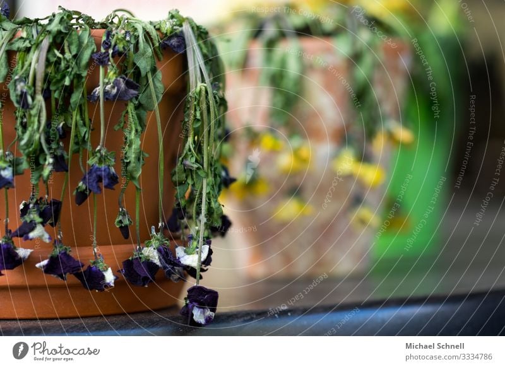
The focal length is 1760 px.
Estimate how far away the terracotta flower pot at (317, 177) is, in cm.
132.5
